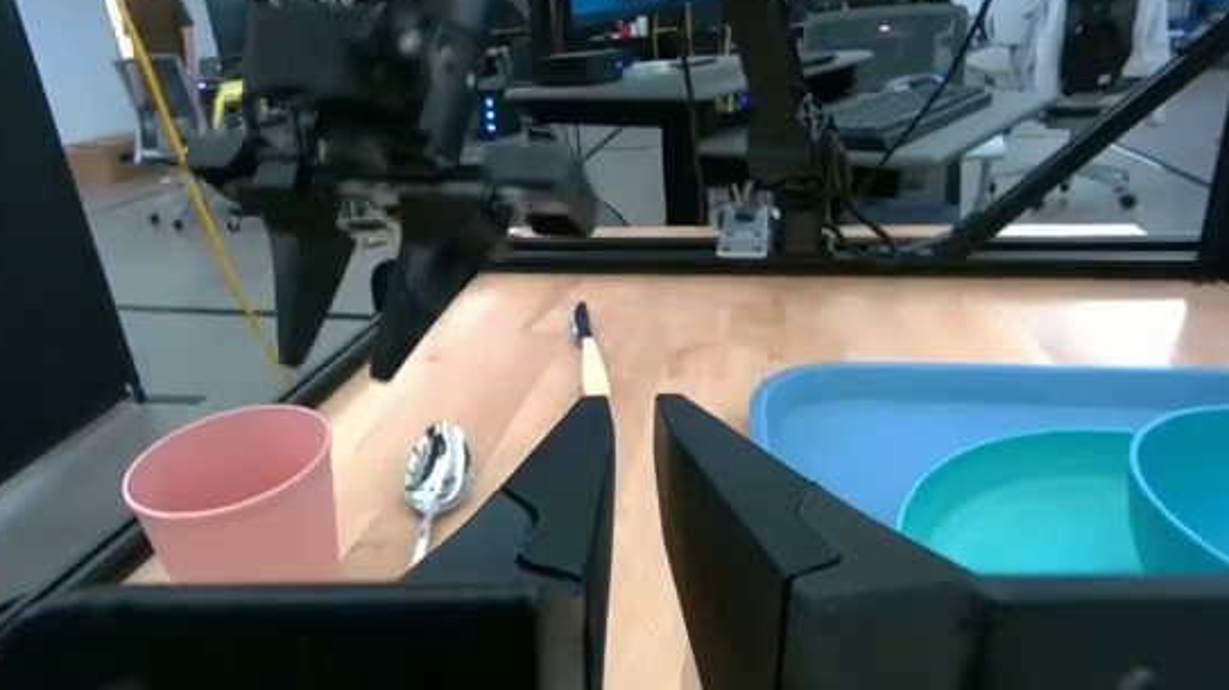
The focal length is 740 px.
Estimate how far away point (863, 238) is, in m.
0.767
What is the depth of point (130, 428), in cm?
269.4
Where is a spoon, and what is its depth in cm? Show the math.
Location: (433, 469)
Endpoints: (404, 491), (463, 498)
Span in pixels = sqrt((463 - 404)^2 + (498 - 491)^2) = 59 px
Real span: about 3.6 cm
Depth = focal length * real span / span in pixels = 740 * 3.6 / 59 = 45.2 cm
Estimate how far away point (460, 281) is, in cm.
31.5
